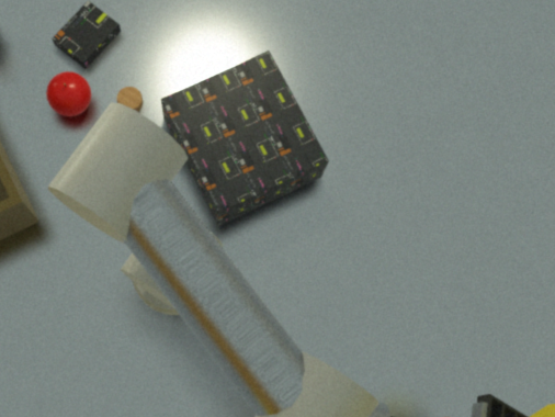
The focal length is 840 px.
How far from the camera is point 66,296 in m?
1.234

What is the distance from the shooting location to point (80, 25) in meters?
1.313

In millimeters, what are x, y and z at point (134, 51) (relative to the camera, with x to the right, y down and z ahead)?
(-228, -250, 1336)

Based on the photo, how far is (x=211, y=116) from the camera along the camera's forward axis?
1.228 metres

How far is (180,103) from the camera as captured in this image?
1229mm

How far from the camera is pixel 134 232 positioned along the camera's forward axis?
810mm

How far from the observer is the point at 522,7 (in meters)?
1.410

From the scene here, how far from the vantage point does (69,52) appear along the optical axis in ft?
4.269

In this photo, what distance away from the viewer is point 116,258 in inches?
49.38

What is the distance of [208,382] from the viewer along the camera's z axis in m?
1.222
